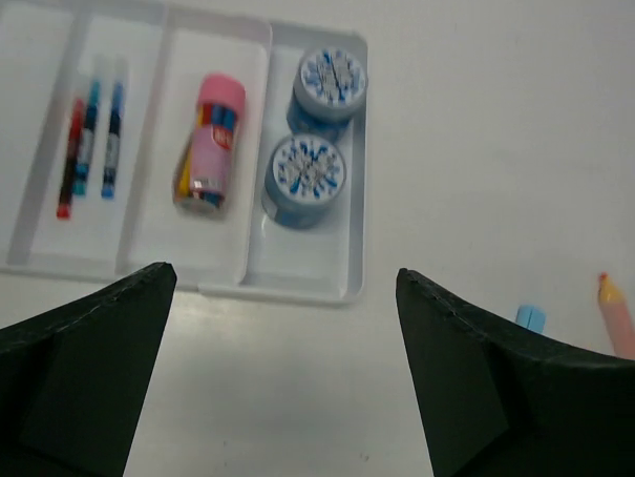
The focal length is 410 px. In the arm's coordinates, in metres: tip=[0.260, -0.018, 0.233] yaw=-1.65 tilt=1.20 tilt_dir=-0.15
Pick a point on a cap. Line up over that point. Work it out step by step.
Cap: at (220, 88)
Going straight down, the gripper lands at: (246, 323)
Error right in the image ≈ -0.035 m
Error up in the image ≈ 0.197 m
Image right, in the arm's axes = (cos(yaw), sin(yaw)) = (cos(-1.65), sin(-1.65)) = (-0.079, -0.997)
Image up, in the arm's axes = (-sin(yaw), cos(yaw)) = (0.997, -0.079)
Move = error right · image right + error up · image up = -0.035 · (-0.079, -0.997) + 0.197 · (0.997, -0.079) = (0.199, 0.019) m
Target = tip + move = (0.260, -0.018) + (0.199, 0.019) = (0.459, 0.001) m
Distance to move = √(0.199² + 0.019²) = 0.200 m
Lined up before the move (within 0.02 m)? 0.200 ≥ 0.02, so no
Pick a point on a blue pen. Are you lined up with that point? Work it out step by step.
Blue pen: at (118, 88)
Going straight down, the gripper lands at: (246, 323)
Error right in the image ≈ -0.130 m
Error up in the image ≈ 0.208 m
Image right, in the arm's axes = (cos(yaw), sin(yaw)) = (cos(-1.65), sin(-1.65)) = (-0.079, -0.997)
Image up, in the arm's axes = (-sin(yaw), cos(yaw)) = (0.997, -0.079)
Move = error right · image right + error up · image up = -0.130 · (-0.079, -0.997) + 0.208 · (0.997, -0.079) = (0.218, 0.113) m
Target = tip + move = (0.260, -0.018) + (0.218, 0.113) = (0.478, 0.095) m
Distance to move = √(0.218² + 0.113²) = 0.246 m
Lined up (within 0.02 m)? 0.246 ≥ 0.02, so no
